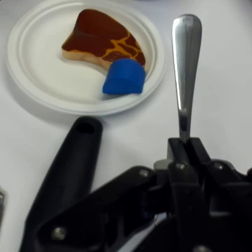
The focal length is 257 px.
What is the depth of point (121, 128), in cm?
23.1
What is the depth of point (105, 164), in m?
0.21
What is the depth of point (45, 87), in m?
0.23
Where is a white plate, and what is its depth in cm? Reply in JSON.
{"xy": [47, 80], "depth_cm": 24.0}
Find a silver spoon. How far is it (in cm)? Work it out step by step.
Position in the image: (187, 60)
Endpoints: (187, 14), (187, 139)
Size in pixels = 139 - 14 = 125 px
True size ~ 8.0 cm
Depth = focal length * true size / size in pixels = 257 * 8.0 / 125 = 16.4 cm
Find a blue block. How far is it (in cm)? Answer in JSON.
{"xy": [124, 76], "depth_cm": 22.1}
